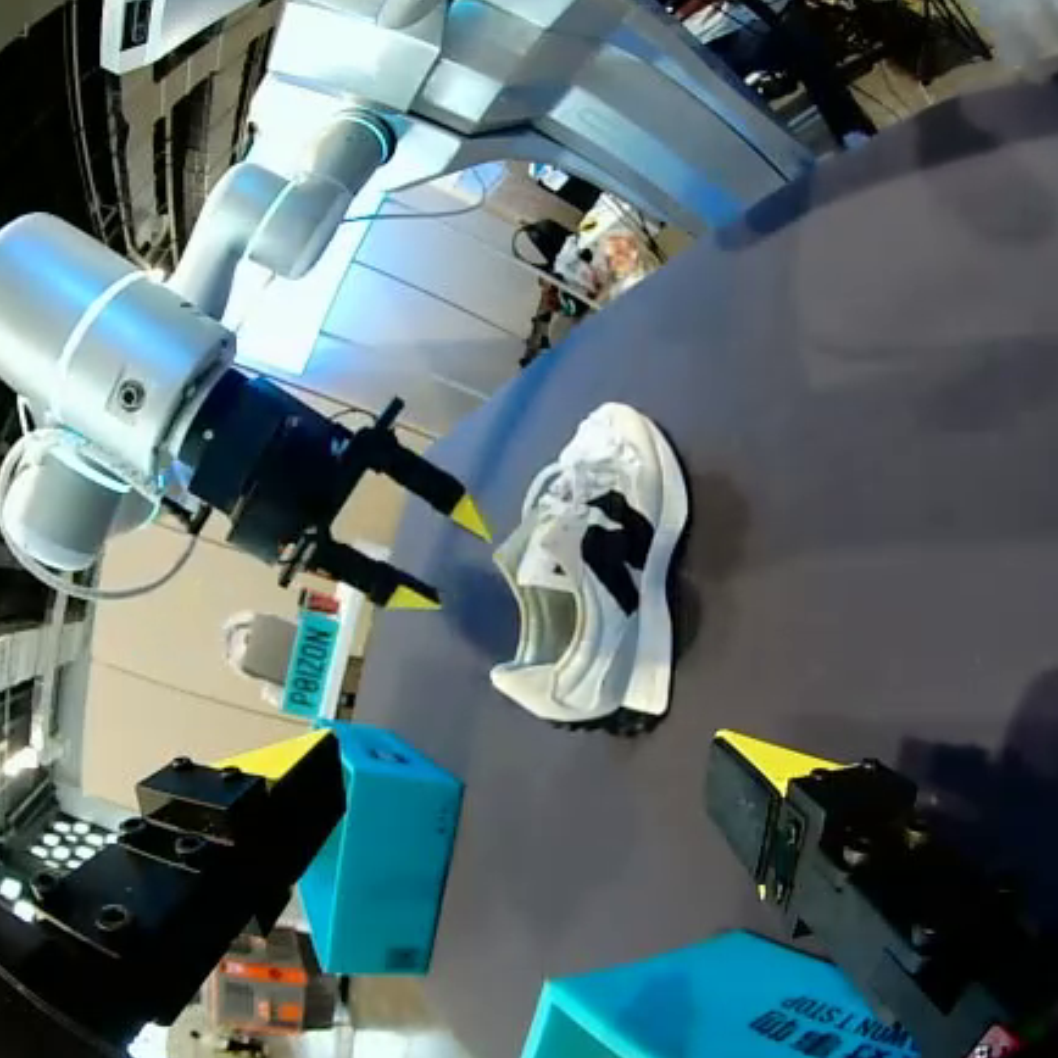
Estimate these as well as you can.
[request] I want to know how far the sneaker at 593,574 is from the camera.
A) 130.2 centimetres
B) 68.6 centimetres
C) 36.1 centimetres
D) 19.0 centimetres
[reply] C
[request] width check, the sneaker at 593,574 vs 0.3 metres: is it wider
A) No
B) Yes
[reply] A
